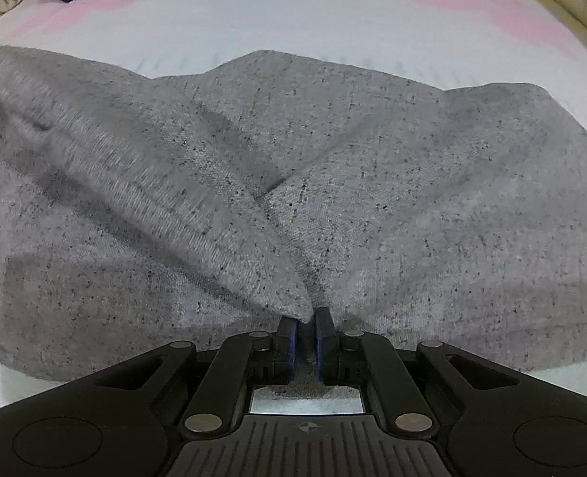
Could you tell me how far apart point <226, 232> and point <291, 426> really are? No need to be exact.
9 centimeters
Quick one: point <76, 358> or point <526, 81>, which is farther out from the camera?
Point <526, 81>
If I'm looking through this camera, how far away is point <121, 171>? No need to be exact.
14 centimeters
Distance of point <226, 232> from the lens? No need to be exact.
14 centimeters
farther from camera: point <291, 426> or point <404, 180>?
Point <404, 180>
